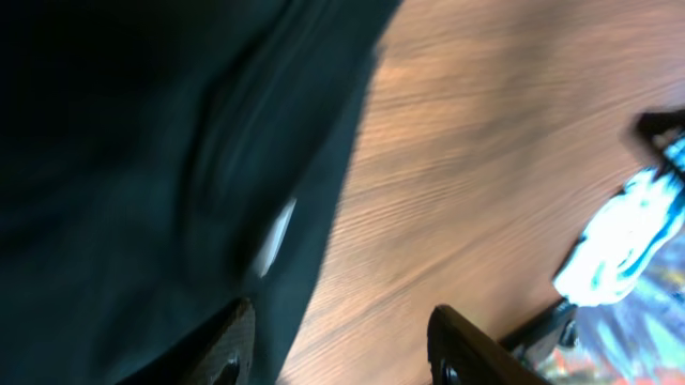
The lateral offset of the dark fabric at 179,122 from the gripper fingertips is 6.7 centimetres left.
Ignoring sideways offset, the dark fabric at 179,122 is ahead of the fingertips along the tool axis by 7.0 centimetres.
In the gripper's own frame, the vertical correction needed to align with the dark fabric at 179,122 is 3.6 centimetres up.
